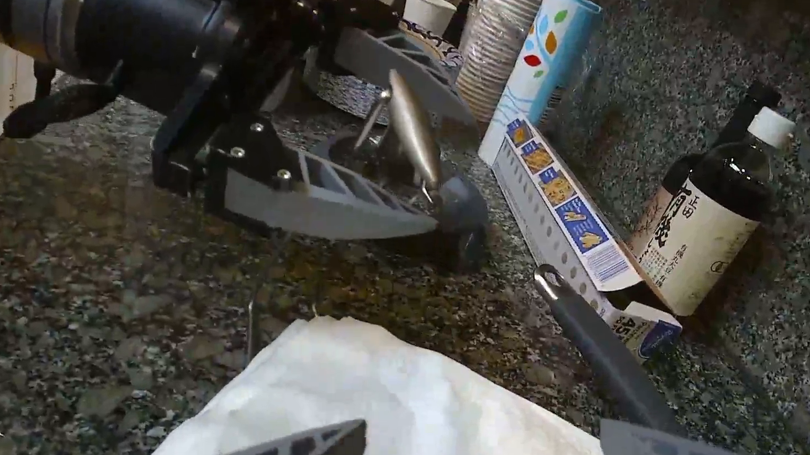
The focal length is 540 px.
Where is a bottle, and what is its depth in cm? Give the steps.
Pixel: (722, 202)
Edges: (683, 184), (752, 231)
Size in pixels = √((752 − 683)² + (231 − 184)²) = 83 px
Physical size ≈ 6.5 cm
Depth = focal length × physical size / size in pixels = 540 × 6.5 / 83 = 42.3 cm
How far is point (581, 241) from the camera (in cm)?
41.7
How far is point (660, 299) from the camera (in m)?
0.38
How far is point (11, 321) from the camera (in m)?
0.23
